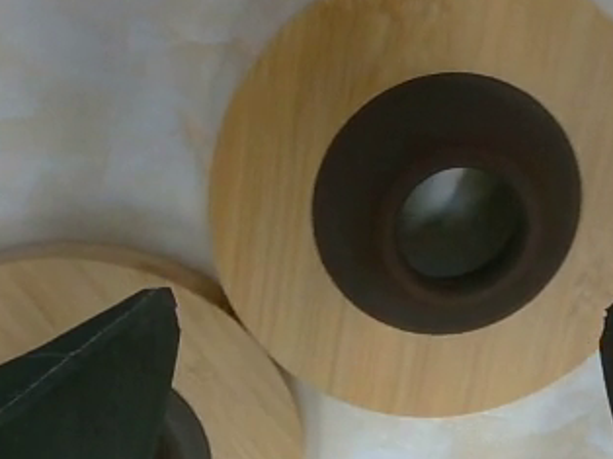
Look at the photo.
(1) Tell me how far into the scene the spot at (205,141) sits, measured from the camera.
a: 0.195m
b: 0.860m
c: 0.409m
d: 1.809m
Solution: a
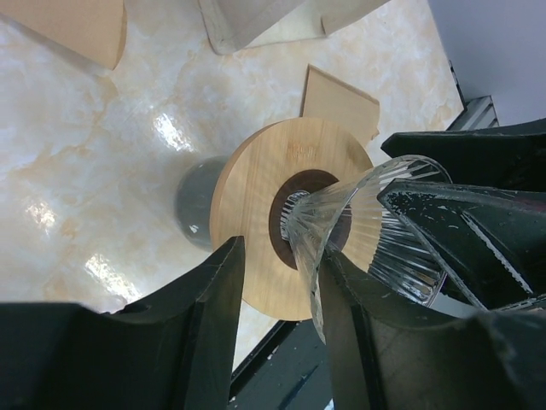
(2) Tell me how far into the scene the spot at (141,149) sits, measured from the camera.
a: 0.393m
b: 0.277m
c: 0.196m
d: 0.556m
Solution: b
